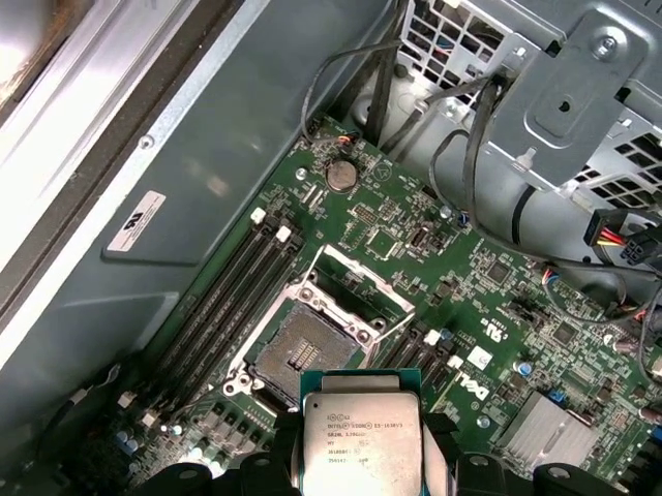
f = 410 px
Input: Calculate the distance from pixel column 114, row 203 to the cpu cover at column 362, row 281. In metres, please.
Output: approx. 0.173 m
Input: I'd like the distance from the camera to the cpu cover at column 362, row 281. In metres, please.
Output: approx. 0.275 m
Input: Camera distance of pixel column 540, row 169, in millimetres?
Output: approx. 193 mm
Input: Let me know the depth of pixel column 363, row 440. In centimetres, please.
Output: approx. 14.0 cm
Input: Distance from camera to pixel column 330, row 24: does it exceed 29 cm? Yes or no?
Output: no
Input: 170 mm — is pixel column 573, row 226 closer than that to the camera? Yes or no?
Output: no
